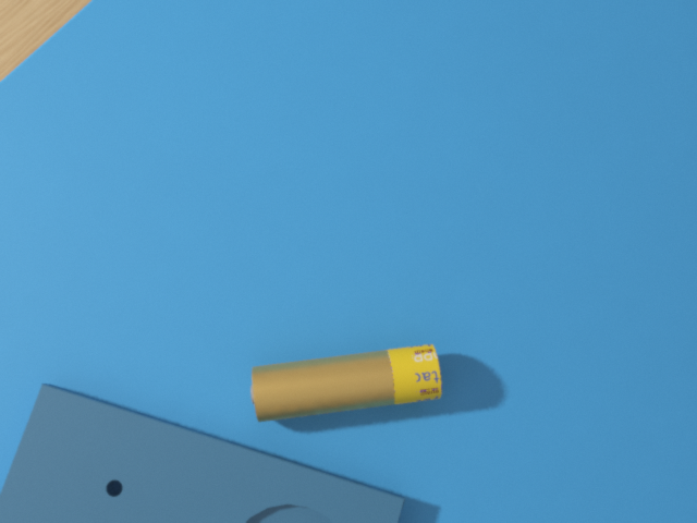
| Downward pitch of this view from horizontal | 79 deg |
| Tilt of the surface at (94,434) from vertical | 90 deg |
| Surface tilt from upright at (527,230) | 90 deg |
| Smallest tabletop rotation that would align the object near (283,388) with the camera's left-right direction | 7 deg |
